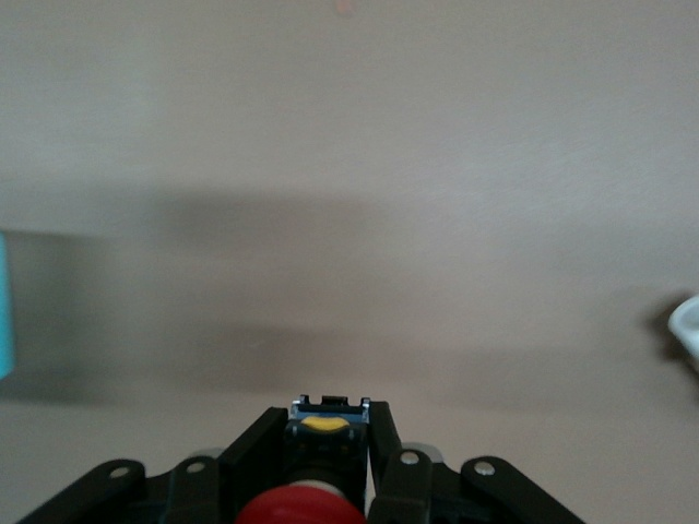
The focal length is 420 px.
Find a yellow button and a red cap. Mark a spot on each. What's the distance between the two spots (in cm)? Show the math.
Yellow button: pixel (326, 425), depth ≈ 13.1 cm
Red cap: pixel (287, 504), depth ≈ 10.4 cm
Offset across the image ≈ 1.2 cm
Depth offset = 13.1 − 10.4 = 2.7 cm
Straight-line distance = √(offset across the image² + depth offset²) = √(1.2² + 2.7²) = 3.0 cm
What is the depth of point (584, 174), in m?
0.243
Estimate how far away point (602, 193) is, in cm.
24.5
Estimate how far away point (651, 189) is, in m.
0.244
